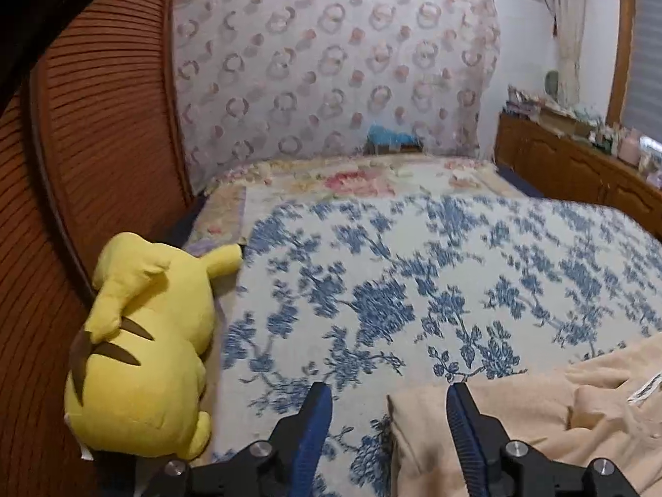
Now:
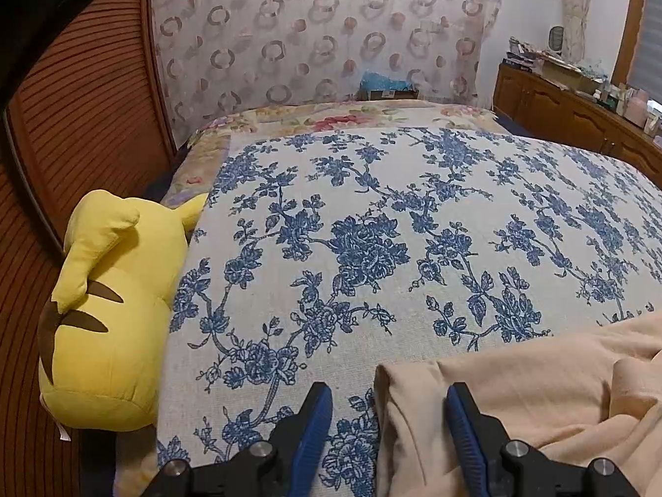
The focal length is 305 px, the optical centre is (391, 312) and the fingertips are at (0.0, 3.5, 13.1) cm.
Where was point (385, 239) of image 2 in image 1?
[395, 301]
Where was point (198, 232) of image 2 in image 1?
[240, 288]
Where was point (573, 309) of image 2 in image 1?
[548, 352]
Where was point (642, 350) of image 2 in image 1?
[609, 381]
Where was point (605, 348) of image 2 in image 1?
[572, 381]
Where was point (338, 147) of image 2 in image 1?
[354, 216]
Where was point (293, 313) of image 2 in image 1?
[326, 359]
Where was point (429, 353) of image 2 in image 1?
[430, 388]
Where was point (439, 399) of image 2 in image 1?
[431, 419]
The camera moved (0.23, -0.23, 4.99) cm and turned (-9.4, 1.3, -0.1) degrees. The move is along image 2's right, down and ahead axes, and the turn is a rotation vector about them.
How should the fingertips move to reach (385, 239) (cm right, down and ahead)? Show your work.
Same point in image 1: (395, 301)
Lens distortion: too large to triangulate
Estimated depth ≈ 18.6 cm
Right of the camera ≈ -0.4 cm
Down from the camera ≈ -4.6 cm
Offset = (right, down, depth) - fingertips = (-0.4, -4.6, 18.6) - (0.0, 3.5, 13.1) = (-0.4, -8.1, 5.5) cm
If I closed now, would that point be between the fingertips? no
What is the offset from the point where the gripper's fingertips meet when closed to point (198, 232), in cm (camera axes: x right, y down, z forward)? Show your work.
Same point in image 1: (240, 288)
Lens distortion: too large to triangulate
Estimated depth ≈ 18.4 cm
Right of the camera ≈ -14.0 cm
Down from the camera ≈ -5.9 cm
Offset = (right, down, depth) - fingertips = (-14.0, -5.9, 18.4) - (0.0, 3.5, 13.1) = (-14.0, -9.4, 5.3) cm
If I closed now, would that point be between the fingertips? no
